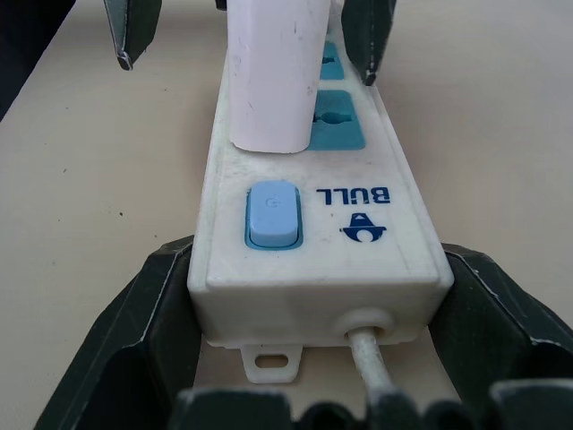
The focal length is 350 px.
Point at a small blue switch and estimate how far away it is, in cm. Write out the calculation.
Pixel: (273, 214)
Endpoints: (246, 215), (300, 215)
Size in pixels = 300 - 246 = 54 px
Physical size ≈ 1.2 cm
Distance = focal length × physical size / size in pixels = 350 × 1.2 / 54 = 7.8 cm
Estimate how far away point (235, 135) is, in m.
0.093
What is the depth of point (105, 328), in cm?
6.1
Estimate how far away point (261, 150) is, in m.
0.093
